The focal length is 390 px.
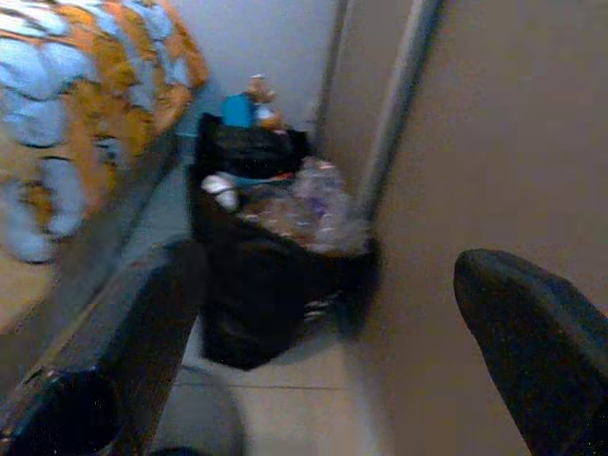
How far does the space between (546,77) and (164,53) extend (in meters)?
1.00

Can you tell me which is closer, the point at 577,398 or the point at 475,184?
the point at 577,398

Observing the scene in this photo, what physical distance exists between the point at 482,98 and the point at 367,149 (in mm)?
429

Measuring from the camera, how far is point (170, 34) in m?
1.16

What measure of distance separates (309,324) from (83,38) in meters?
0.75

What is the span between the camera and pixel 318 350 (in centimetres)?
96.2

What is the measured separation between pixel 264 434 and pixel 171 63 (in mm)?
1039

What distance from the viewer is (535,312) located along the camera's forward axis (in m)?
0.07

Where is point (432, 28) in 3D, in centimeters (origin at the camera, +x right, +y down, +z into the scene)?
(24.2, -38.1, 71.8)

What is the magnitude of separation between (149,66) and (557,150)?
37.15 inches

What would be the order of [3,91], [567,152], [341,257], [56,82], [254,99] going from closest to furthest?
1. [567,152]
2. [3,91]
3. [56,82]
4. [341,257]
5. [254,99]

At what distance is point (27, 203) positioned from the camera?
0.52 metres

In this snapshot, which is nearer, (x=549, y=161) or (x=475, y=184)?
(x=549, y=161)

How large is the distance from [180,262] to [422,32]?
29.69 inches

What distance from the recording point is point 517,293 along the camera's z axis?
7.6cm

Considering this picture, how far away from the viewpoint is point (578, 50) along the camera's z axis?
0.40m

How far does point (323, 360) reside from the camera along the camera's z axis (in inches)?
37.01

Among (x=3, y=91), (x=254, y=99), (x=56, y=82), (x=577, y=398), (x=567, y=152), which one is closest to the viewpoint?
(x=577, y=398)

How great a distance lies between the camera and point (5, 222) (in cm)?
47.3

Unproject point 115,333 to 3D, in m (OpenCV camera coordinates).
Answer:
(-0.030, 0.017, 0.062)

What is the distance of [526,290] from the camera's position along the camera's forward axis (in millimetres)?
74

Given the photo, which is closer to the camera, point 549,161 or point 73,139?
point 549,161

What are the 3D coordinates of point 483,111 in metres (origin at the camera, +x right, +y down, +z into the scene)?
(0.257, -0.171, 0.550)
